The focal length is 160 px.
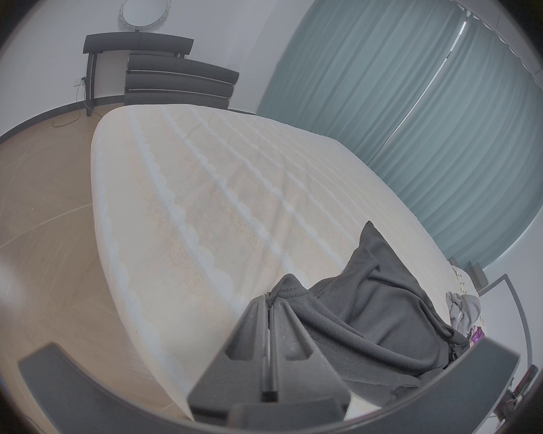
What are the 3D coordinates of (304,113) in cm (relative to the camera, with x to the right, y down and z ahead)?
(38.0, -119.0, 158.2)

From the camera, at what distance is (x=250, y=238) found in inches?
6.88

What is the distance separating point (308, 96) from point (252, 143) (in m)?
1.697

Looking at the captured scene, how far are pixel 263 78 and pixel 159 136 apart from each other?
7.067 feet

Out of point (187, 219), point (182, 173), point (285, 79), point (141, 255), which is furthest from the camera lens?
point (285, 79)

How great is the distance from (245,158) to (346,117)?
158.3cm

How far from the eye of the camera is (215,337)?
98mm

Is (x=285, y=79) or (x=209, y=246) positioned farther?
(x=285, y=79)

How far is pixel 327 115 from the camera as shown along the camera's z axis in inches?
56.33

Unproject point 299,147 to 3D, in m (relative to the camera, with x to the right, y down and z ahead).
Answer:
(0.095, -0.236, 0.498)

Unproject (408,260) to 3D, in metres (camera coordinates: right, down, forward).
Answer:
(0.391, 0.121, 0.346)

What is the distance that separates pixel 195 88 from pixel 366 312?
210.3cm

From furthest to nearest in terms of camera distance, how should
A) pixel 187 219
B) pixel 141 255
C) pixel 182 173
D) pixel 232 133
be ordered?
pixel 232 133 → pixel 182 173 → pixel 187 219 → pixel 141 255

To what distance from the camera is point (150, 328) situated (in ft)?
0.274

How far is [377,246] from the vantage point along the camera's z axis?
26.3 cm

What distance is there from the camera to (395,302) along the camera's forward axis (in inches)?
7.65

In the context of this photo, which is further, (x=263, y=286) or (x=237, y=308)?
(x=263, y=286)

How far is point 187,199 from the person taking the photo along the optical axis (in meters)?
0.169

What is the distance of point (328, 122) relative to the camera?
1.456m

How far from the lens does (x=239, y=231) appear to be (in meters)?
0.175

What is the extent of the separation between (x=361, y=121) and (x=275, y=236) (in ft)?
5.444

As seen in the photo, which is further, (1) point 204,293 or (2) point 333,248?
(2) point 333,248

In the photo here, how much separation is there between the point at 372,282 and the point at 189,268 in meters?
0.245
